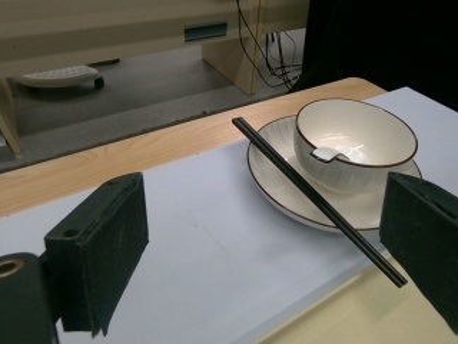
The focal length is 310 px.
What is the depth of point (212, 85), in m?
1.76
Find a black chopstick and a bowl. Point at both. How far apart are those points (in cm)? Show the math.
Black chopstick: at (244, 125), depth ~ 34.9 cm
Bowl: at (355, 142), depth ~ 33.9 cm
Gap across the image ~ 12.4 cm
Depth gap = 34.9 - 33.9 = 1.0 cm
Distance = sqrt(gap across the image**2 + depth gap**2) = sqrt(12.4**2 + 1.0**2) = 12.4 cm
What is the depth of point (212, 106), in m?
1.58
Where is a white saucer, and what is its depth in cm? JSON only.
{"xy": [359, 207], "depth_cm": 30.8}
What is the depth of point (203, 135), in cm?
43.4
